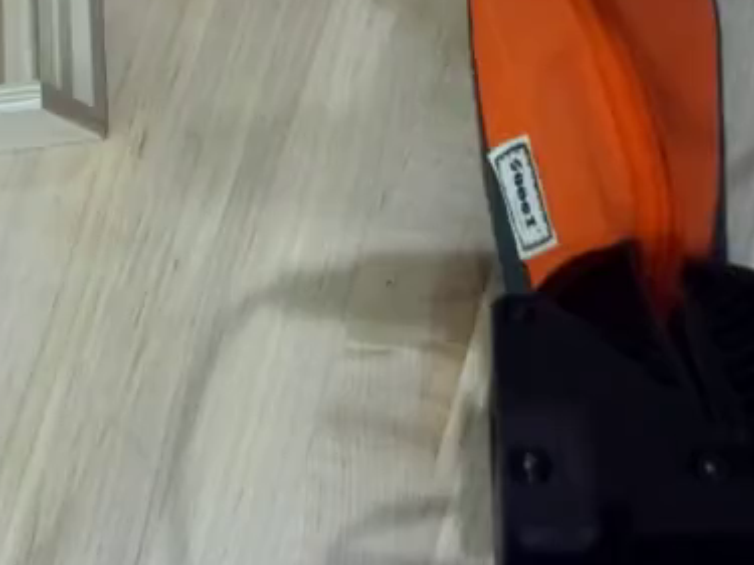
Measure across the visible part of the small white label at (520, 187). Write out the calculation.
Actual span ≈ 3.6 cm
Endpoints: (507, 143), (541, 252)
Span in the image = sqrt((541 - 507)^2 + (252 - 143)^2) = 114 px
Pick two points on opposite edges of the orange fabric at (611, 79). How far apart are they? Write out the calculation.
Actual span ≈ 7.5 cm
Endpoints: (480, 84), (717, 75)
Span in the image = sqrt((717 - 480)^2 + (84 - 75)^2) = 237 px
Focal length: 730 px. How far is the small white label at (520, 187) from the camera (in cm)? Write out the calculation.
Depth = focal length * actual span / span in the image = 730 * 3.6 / 114 = 23.1 cm
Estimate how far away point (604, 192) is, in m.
0.203
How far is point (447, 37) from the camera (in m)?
0.291
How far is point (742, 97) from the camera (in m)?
0.283
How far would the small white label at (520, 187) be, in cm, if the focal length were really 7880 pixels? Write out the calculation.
Depth = focal length * actual span / span in the image = 7880 * 3.6 / 114 = 248.8 cm
